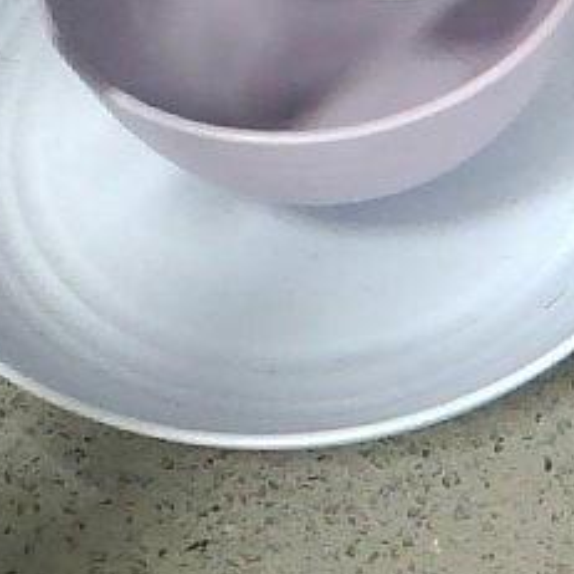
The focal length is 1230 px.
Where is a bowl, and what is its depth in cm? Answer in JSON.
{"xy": [291, 88], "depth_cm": 33.2}
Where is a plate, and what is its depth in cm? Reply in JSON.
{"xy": [160, 304], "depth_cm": 30.3}
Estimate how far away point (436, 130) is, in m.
0.273
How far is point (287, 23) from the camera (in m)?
0.339
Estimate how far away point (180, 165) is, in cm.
28.9
